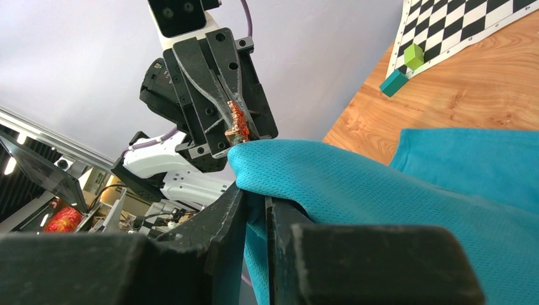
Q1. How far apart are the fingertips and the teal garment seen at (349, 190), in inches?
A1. 2.0 inches

